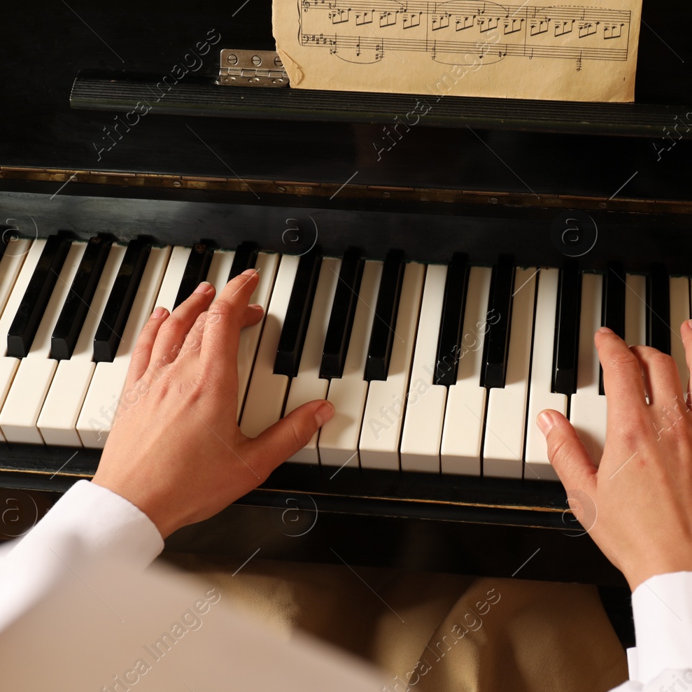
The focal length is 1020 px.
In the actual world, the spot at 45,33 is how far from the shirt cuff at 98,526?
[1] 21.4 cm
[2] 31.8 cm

[2]

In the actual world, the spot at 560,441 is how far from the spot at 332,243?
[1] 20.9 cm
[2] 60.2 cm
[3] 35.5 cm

[1]

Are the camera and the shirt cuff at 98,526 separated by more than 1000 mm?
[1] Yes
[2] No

[2]

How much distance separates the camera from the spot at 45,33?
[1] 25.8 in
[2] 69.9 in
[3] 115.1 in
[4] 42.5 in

[1]

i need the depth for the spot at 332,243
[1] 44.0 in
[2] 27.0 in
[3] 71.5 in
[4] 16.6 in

[2]

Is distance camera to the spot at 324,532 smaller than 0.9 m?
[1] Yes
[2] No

[1]

